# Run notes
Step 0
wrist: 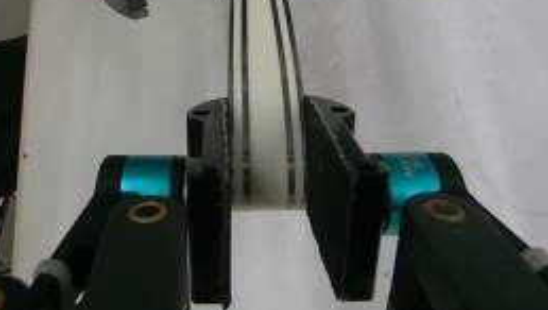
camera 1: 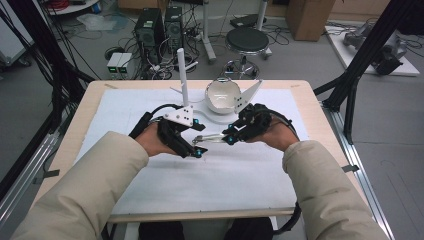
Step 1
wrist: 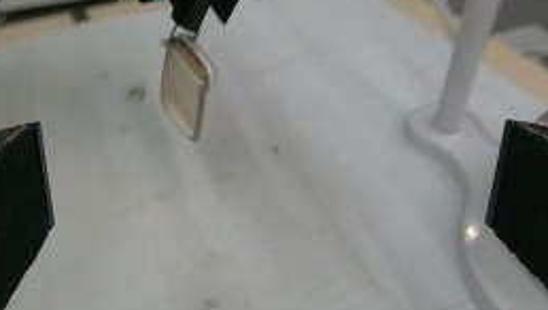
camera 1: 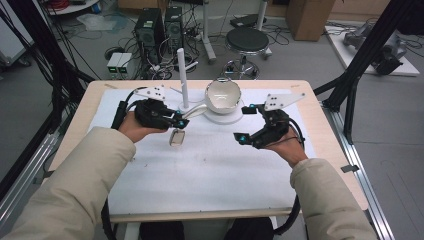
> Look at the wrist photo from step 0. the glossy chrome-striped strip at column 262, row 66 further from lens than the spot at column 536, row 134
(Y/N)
N.
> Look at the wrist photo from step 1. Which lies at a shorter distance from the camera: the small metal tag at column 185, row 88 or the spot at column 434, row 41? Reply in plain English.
Checking the small metal tag at column 185, row 88 against the spot at column 434, row 41, the one with less depth is the small metal tag at column 185, row 88.
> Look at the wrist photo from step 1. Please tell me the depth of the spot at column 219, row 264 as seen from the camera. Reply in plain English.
The spot at column 219, row 264 appears at a camera distance of 302 millimeters.
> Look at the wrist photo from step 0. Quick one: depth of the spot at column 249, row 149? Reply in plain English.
The distance between the lens and the spot at column 249, row 149 is 98 millimeters.
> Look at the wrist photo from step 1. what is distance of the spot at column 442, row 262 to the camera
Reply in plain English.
Looking through the camera, the spot at column 442, row 262 is about 311 millimeters away.
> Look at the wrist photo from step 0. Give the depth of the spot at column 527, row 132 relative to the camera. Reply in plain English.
The distance between the lens and the spot at column 527, row 132 is 275 millimeters.
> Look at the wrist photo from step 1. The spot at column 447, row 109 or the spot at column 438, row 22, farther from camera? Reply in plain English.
Between the spot at column 447, row 109 and the spot at column 438, row 22, the greater distance from the camera belongs to the spot at column 438, row 22.
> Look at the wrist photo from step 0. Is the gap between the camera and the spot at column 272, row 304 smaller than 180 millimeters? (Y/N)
N.
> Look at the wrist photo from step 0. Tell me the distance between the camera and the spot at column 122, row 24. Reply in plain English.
Looking through the camera, the spot at column 122, row 24 is about 292 millimeters away.
